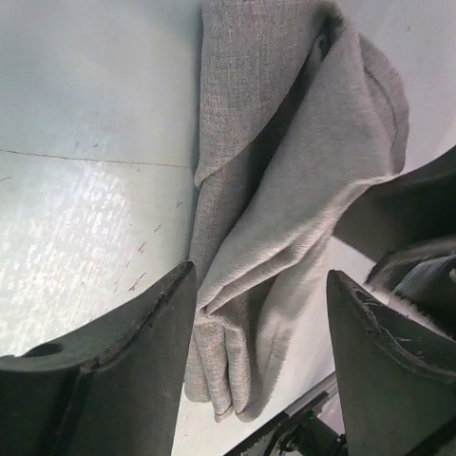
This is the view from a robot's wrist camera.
The lateral shift required before the jaws line up with the cloth seen at <303, 116> is 1.9 cm right.
The cloth seen at <303, 116> lies ahead of the gripper tips, along the gripper axis, by 7.5 cm.
